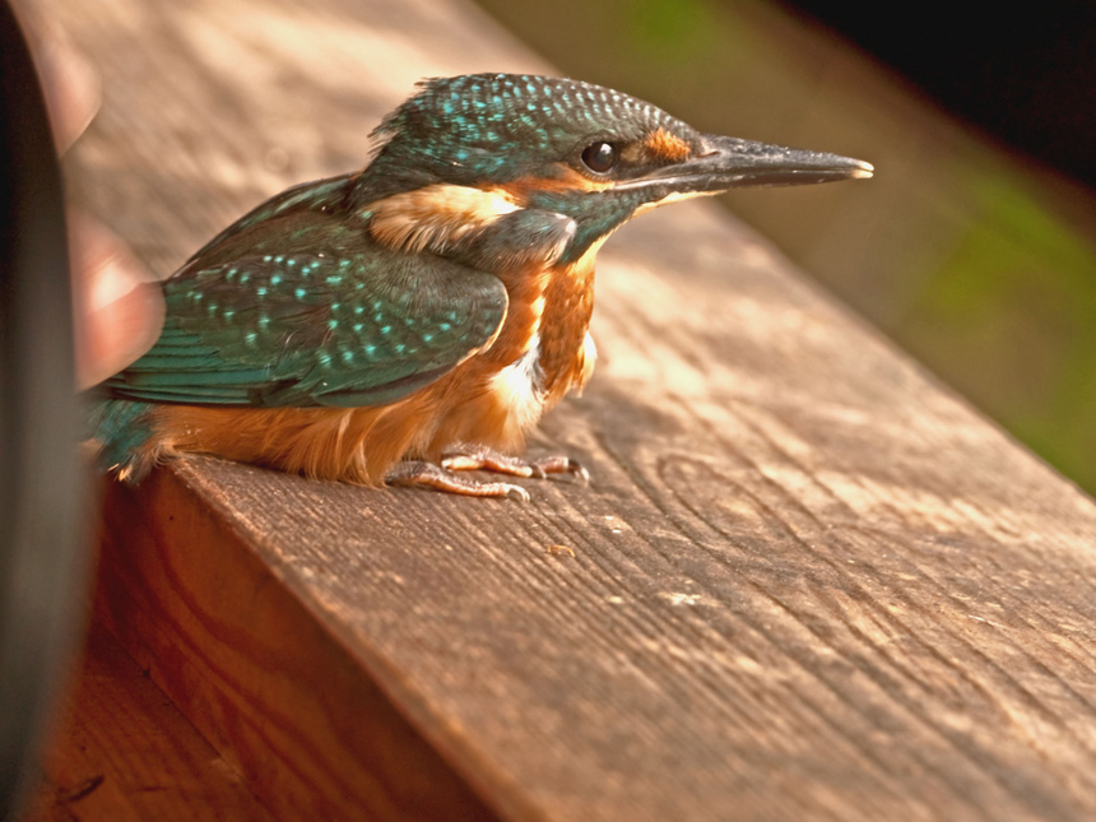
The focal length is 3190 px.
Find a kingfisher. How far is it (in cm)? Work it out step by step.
Location: (421, 291)
Edges: (105, 458), (860, 161)
Size in the image = sqrt((860 - 105)^2 + (458 - 161)^2) = 811 px
Real size: about 10.3 cm
Depth = focal length * real size / size in the image = 3190 * 10.3 / 811 = 40.5 cm
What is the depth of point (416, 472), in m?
0.40
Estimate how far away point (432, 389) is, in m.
0.40
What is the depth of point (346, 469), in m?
0.40
